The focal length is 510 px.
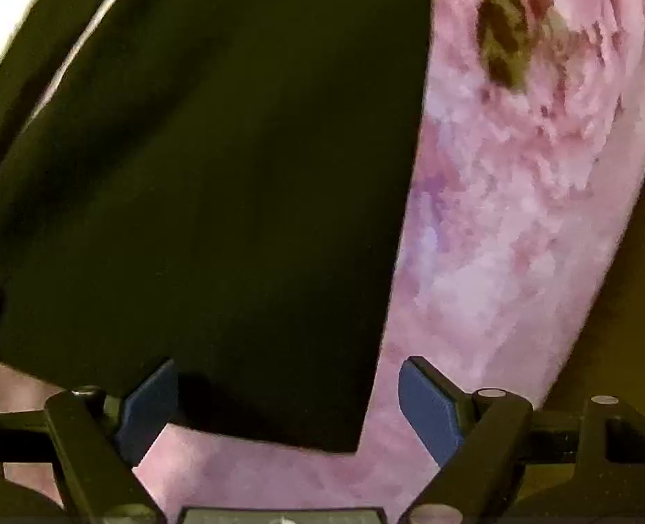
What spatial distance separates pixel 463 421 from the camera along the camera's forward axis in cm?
9.1

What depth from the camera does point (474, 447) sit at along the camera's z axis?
75mm

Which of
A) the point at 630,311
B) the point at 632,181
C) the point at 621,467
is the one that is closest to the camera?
the point at 621,467

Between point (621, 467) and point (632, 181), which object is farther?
point (632, 181)

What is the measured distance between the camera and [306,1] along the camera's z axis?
202 mm

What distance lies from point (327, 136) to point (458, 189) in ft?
0.198

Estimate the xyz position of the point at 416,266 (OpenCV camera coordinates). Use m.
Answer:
(0.039, 0.002, 0.209)

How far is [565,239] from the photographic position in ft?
0.923

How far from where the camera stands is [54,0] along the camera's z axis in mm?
409

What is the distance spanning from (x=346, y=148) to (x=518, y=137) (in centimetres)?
9.1

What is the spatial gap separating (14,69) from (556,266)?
0.478m

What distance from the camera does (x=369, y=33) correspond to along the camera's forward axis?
0.609ft

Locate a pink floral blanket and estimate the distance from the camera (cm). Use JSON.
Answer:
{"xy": [552, 141], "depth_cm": 23.8}

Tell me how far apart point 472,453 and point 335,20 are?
17.5 cm

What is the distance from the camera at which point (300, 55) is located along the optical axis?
19.5 cm

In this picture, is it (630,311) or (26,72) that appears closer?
(26,72)

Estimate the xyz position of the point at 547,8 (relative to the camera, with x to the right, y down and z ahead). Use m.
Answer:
(0.110, -0.119, 0.206)

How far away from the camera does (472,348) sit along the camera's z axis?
243 millimetres
